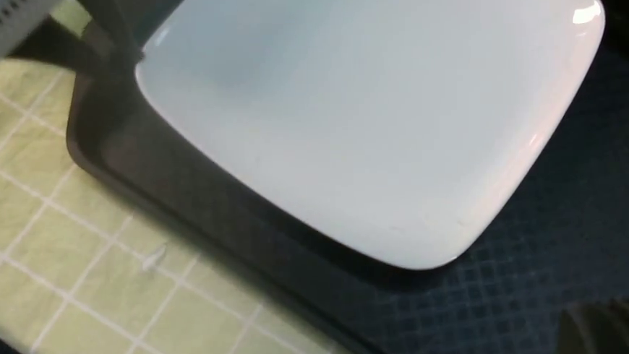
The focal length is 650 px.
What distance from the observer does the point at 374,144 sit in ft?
1.34

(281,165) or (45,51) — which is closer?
(45,51)

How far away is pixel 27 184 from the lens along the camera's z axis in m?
0.41

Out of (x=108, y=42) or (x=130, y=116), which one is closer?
(x=108, y=42)

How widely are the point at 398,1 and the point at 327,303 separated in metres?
0.21

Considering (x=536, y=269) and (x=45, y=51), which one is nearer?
(x=45, y=51)

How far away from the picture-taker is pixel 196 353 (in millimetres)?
372

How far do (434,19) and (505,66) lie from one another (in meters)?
0.06

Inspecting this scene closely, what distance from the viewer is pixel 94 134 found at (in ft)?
1.37

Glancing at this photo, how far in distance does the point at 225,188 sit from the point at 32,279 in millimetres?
119

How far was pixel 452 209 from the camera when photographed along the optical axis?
0.39 meters

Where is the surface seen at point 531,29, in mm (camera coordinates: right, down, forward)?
(143, -98, 425)

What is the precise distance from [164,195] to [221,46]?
0.11 m

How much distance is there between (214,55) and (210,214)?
0.11 metres

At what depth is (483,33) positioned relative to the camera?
0.43 m

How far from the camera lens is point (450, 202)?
389 millimetres

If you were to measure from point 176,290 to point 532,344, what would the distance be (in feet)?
0.67

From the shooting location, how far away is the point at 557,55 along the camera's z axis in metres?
0.42

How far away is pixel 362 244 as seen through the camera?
377 mm

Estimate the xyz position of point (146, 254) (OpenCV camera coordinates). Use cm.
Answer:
(-9.8, 4.6, 39.4)

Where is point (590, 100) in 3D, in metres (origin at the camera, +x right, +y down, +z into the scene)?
(0.180, -0.050, 0.416)
